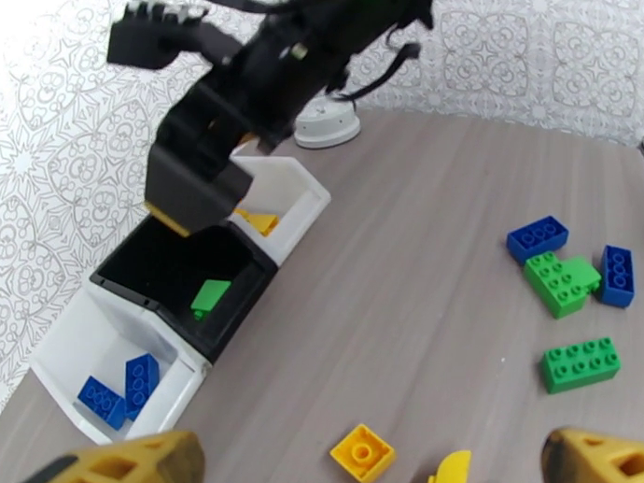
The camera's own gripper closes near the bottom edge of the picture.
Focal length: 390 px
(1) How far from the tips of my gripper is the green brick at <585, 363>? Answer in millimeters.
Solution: Estimated at 243 mm.
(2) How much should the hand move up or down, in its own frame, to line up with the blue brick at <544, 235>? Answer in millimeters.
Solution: The up/down offset of the blue brick at <544, 235> from the tool axis, in the tool frame, is 54 mm down.
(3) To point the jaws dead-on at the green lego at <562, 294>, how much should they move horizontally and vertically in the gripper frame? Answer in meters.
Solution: The in-plane displacement from the gripper axis to the green lego at <562, 294> amounts to 0.174 m right and 0.080 m down.
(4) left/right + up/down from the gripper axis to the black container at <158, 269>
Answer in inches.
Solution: The alignment correction needed for the black container at <158, 269> in the gripper's frame is 10.0 in left and 4.4 in down.
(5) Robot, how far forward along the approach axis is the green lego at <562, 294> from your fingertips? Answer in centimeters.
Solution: About 20.9 cm, forward only.
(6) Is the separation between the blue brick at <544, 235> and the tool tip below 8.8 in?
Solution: No
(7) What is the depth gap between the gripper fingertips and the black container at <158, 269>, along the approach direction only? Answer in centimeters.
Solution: Close to 32.2 cm.
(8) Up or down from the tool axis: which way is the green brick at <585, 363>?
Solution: In gripper coordinates, pointing straight at the green brick at <585, 363> requires the gripper to move down.
